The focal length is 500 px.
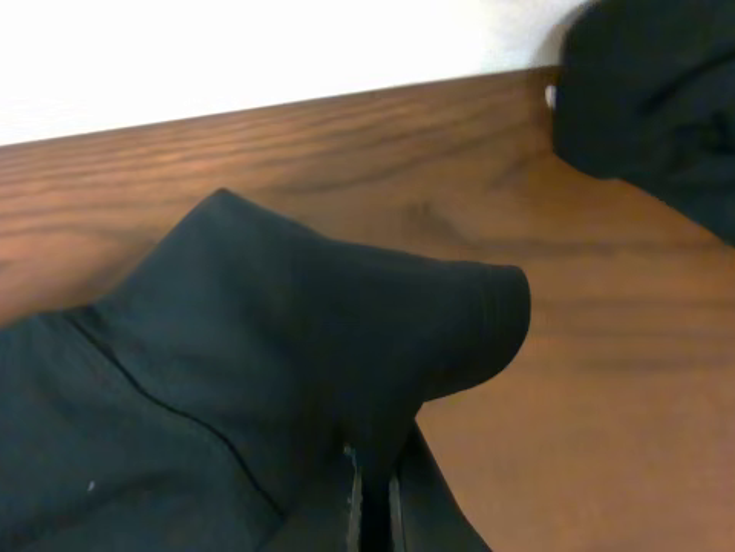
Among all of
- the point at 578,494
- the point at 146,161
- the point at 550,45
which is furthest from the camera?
the point at 146,161

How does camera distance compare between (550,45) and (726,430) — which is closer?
(726,430)

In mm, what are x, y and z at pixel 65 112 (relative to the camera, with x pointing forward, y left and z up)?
(242, 147, 80)

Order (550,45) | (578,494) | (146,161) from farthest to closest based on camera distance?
(146,161) > (550,45) > (578,494)

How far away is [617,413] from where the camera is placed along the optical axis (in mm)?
213

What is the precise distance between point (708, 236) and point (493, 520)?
0.163m

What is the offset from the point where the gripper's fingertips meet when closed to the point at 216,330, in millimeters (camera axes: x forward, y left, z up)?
(131, 69, 10)

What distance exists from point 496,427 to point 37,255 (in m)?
0.236

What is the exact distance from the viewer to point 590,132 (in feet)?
0.721

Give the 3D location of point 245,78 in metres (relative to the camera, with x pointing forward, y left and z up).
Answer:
(0.234, 0.057, 0.093)

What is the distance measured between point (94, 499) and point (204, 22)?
208 mm

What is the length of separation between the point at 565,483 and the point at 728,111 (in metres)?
0.166

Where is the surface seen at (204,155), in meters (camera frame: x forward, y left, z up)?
(0.255, 0.083, 0.062)

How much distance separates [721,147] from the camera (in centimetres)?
20.4

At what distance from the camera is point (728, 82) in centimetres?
19.1

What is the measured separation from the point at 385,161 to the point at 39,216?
0.584 feet

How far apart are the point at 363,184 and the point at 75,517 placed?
0.654 ft

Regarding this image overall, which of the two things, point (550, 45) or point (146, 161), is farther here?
point (146, 161)

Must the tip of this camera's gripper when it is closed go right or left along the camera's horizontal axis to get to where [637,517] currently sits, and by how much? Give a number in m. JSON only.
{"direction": "right", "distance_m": 0.111}

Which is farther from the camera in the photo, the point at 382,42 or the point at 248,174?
the point at 248,174

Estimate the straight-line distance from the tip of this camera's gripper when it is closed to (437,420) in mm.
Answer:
130

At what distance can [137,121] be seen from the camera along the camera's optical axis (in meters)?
0.258

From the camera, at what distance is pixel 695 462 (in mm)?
207

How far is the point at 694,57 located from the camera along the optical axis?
19.2cm

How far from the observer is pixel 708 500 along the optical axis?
20.3 centimetres

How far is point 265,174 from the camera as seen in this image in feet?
0.822

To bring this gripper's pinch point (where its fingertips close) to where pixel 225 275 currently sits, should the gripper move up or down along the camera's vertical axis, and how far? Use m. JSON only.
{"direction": "up", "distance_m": 0.035}
